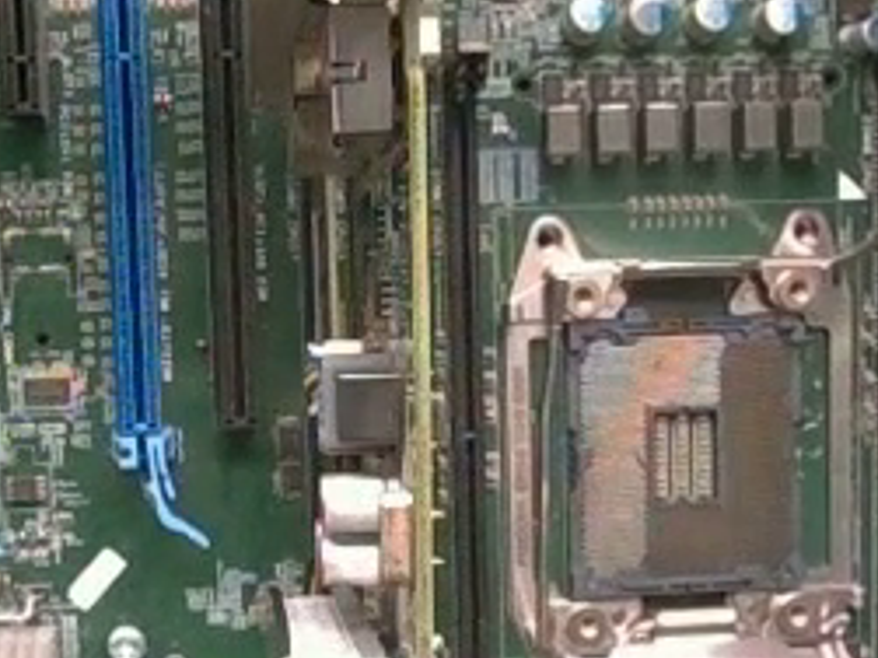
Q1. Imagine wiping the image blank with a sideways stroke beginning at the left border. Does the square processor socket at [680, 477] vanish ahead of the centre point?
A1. No

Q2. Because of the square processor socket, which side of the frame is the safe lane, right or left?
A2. Left

